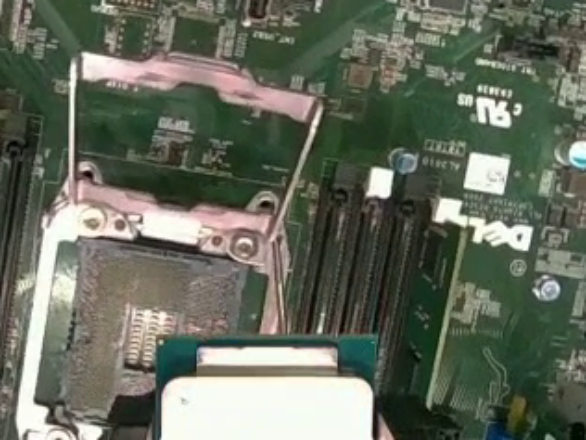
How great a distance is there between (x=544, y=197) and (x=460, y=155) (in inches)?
1.20

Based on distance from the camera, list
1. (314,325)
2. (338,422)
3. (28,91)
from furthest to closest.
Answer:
1. (314,325)
2. (28,91)
3. (338,422)

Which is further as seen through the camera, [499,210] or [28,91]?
[499,210]

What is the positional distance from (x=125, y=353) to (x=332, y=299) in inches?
2.63

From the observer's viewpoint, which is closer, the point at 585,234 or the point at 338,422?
the point at 338,422

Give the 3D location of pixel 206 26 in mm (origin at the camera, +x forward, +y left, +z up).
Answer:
(218, 26, 59)

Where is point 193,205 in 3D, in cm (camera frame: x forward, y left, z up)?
(22.7, 3.1, 0.5)

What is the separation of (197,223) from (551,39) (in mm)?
124

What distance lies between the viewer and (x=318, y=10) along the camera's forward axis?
0.727 feet

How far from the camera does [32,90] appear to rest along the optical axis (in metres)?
0.215

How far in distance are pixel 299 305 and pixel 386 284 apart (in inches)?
1.10

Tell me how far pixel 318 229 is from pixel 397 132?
0.128 ft

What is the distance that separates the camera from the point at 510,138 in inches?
9.28

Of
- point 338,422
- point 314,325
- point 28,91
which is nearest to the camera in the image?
point 338,422

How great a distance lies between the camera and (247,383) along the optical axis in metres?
0.145

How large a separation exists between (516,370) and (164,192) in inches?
5.01

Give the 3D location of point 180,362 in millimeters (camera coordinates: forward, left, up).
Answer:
(146, 22, -28)

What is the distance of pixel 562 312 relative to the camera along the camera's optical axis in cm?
24.8

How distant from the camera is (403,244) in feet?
0.764

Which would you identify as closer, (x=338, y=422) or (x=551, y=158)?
(x=338, y=422)

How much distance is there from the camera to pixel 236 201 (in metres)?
0.229

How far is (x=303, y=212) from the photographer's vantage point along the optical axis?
23.2 centimetres

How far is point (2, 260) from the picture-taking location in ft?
0.720
